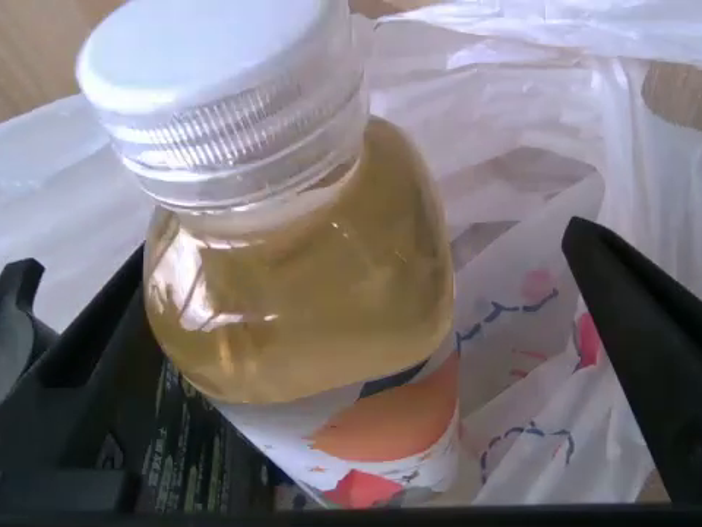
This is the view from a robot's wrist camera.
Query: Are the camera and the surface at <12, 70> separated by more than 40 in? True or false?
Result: false
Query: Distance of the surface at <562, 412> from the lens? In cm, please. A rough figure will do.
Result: Somewhere near 17 cm.
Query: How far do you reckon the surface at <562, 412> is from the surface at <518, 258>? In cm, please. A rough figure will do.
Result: That's roughly 8 cm.
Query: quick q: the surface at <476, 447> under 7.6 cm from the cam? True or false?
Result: false
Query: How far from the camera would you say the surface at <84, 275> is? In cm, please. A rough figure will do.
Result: Close to 20 cm.
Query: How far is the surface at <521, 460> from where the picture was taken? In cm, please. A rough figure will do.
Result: About 16 cm.
